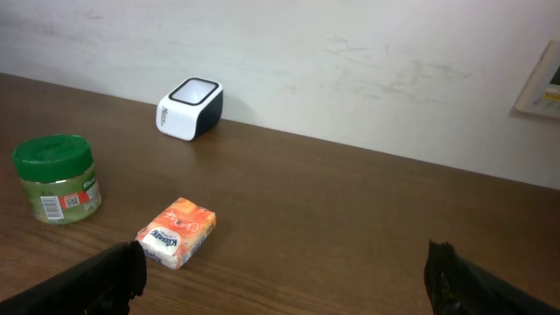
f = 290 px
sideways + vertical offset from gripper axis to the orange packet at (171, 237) 11.0 cm to the left, then 12.6 cm down.
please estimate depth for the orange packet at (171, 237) 29.2 cm.
